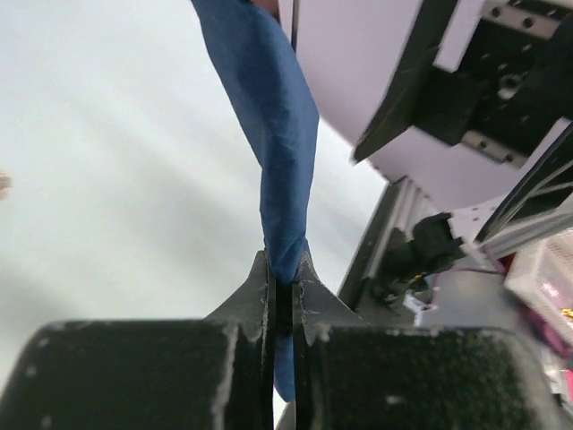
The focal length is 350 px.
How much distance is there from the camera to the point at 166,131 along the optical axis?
55.1cm

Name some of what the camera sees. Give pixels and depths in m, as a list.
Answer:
- blue roll [279, 134]: 0.099 m

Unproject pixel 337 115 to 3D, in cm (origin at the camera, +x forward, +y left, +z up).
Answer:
(86.5, -12.0, 25.4)

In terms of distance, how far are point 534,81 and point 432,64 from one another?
63mm

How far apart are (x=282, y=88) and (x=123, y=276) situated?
1.239ft

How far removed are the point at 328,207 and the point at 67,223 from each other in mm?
429

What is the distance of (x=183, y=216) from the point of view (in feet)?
1.603

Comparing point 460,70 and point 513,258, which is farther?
point 513,258

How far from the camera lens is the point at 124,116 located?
521mm

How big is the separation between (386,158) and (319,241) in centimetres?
38.3

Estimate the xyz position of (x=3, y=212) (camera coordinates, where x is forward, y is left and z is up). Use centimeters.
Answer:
(37.0, 30.6, 0.5)

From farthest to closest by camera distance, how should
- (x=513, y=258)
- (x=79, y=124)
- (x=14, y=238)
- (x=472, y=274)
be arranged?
(x=513, y=258) > (x=472, y=274) > (x=79, y=124) > (x=14, y=238)

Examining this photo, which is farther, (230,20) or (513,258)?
(513,258)

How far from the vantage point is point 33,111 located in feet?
1.463

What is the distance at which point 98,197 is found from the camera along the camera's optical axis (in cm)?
43.6

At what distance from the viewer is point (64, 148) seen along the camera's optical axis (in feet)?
1.457

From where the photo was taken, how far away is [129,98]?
54.3 cm

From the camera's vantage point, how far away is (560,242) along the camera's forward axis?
1049 mm
